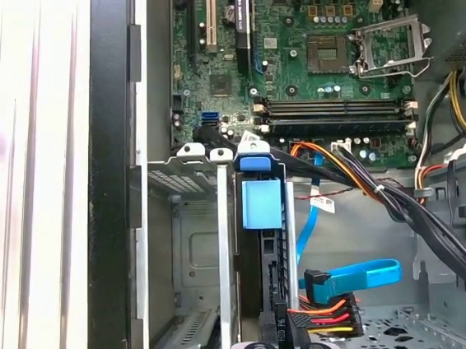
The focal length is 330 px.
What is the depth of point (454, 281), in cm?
27.6
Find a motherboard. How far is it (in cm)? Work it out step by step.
Pixel: (269, 70)
Edge pixels: (173, 83), (412, 83)
Size in pixels = 412 − 173 = 239 px
Real size ≈ 24.4 cm
Distance from the camera = focal length × real size / size in pixels = 330 × 24.4 / 239 = 33.7 cm
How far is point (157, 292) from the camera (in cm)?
25.6
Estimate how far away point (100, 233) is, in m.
0.157
